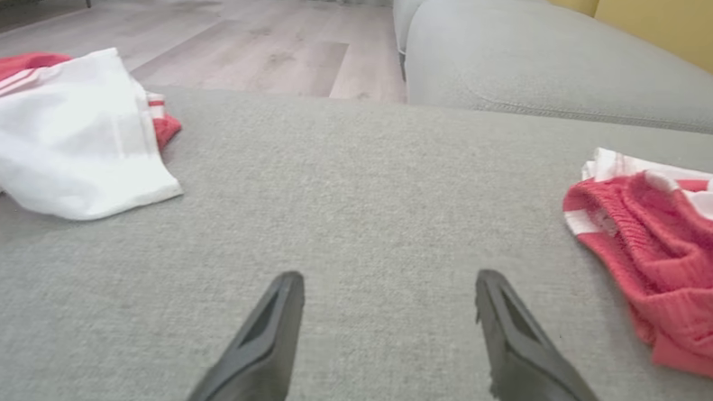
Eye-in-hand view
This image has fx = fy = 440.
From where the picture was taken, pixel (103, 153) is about 267 mm away.
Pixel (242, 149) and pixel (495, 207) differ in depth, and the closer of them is pixel (495, 207).
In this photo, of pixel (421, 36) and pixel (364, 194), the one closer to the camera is pixel (364, 194).
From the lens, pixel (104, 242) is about 220 mm away.
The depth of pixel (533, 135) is 367 mm.
